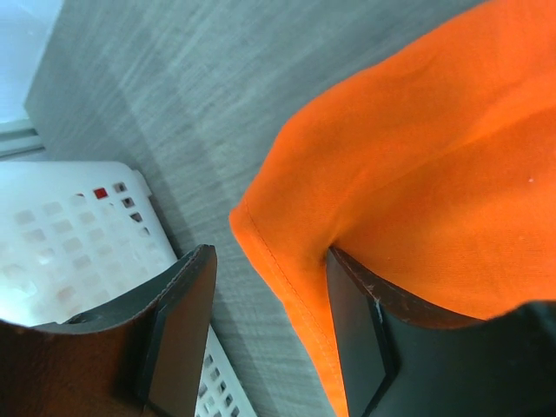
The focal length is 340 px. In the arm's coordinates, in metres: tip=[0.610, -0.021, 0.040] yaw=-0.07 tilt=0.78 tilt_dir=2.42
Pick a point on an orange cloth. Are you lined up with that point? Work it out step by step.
Orange cloth: pixel (418, 168)
Going straight down, the gripper lands at: (277, 248)
Gap right in the image: about 0.051 m
Gap up in the image: about 0.045 m
Image right, in the arm's axes = (cos(yaw), sin(yaw)) = (cos(-0.07), sin(-0.07)) = (0.998, -0.070)
Image up, in the arm's axes = (-sin(yaw), cos(yaw)) = (0.070, 0.998)
Move = gap right * image right + gap up * image up = 0.051 * (0.998, -0.070) + 0.045 * (0.070, 0.998) = (0.054, 0.041) m
New position = tip + move = (0.610, -0.021) + (0.054, 0.041) = (0.664, 0.020) m
Distance to move = sqrt(0.054^2 + 0.041^2) = 0.068 m
Lined up (within 0.02 m)? 0.068 >= 0.02, so no
